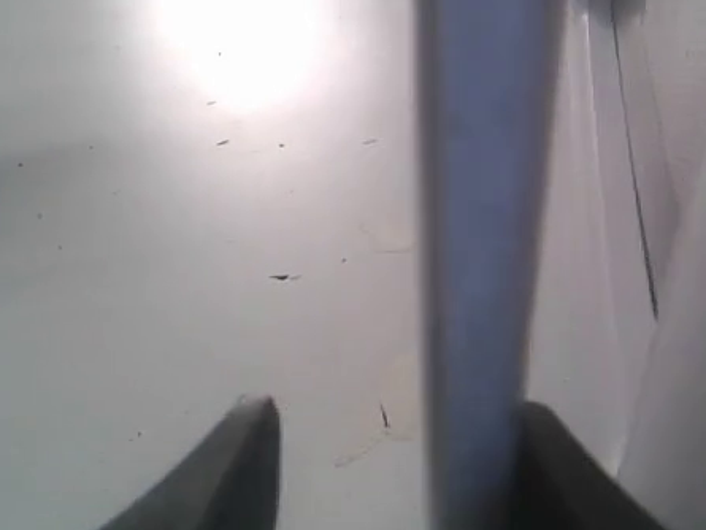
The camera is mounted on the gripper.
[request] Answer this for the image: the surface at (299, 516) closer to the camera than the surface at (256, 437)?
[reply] No
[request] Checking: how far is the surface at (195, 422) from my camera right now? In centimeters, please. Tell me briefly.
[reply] About 28.6 cm from the camera.
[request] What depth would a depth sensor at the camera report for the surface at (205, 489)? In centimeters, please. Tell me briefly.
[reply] Depth: 8.9 cm.
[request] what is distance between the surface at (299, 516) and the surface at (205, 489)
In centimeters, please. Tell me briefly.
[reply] Just about 17.4 cm.
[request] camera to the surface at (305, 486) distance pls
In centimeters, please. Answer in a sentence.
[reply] It's about 26.1 cm away.
